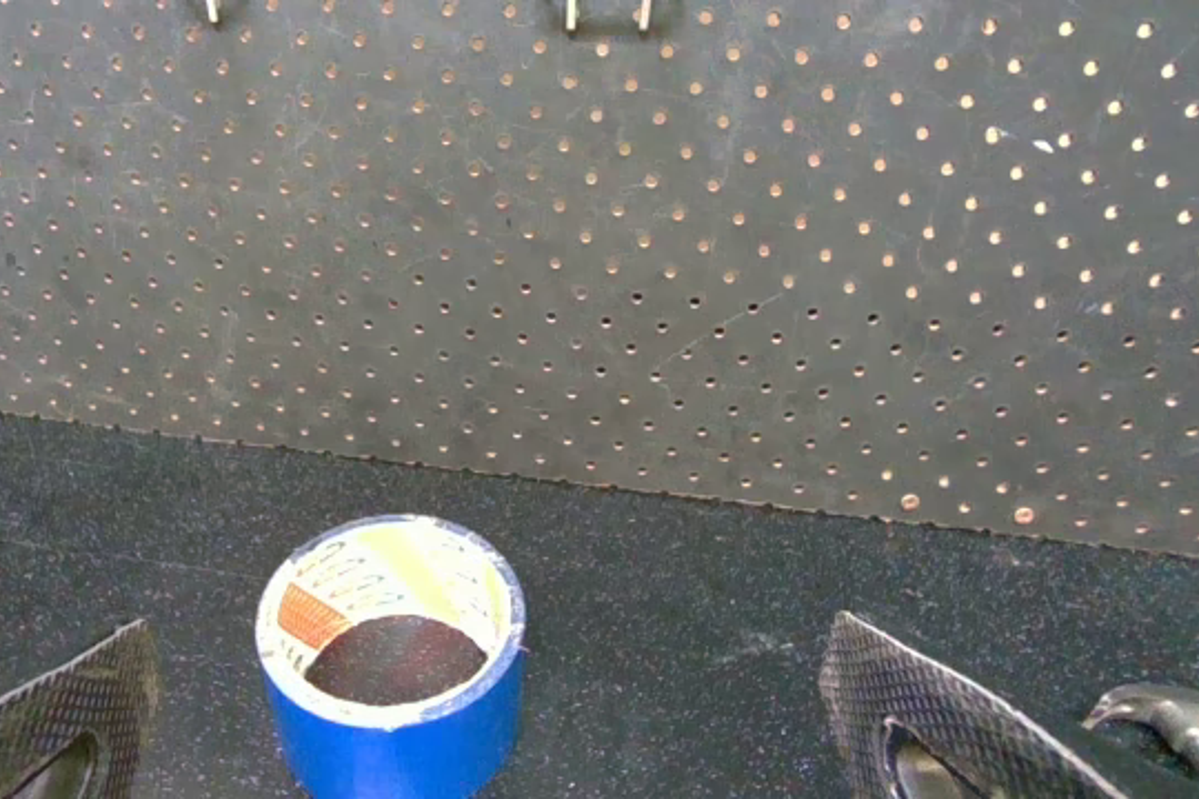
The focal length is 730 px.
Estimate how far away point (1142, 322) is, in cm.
28.7
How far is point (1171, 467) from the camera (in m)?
0.309
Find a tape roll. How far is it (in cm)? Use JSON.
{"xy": [385, 567], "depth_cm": 27.1}
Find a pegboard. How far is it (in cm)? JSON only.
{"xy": [764, 254], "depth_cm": 30.8}
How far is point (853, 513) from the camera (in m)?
0.346
